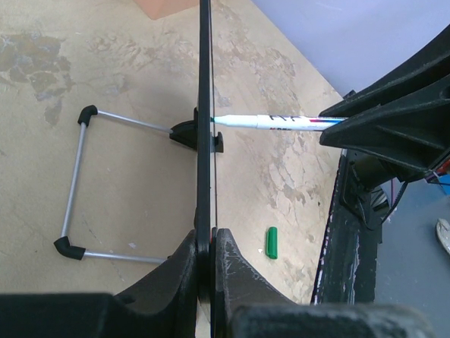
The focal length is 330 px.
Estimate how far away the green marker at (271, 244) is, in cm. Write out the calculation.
True size ≈ 4.1 cm
Opposite edges: (271, 227), (271, 258)
Apparent size = 258 - 227 = 31 px
Distance from the camera = focal length × true size / apparent size = 330 × 4.1 / 31 = 43.6 cm
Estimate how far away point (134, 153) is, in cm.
35.6
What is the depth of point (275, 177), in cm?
49.0
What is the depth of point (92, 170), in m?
0.32
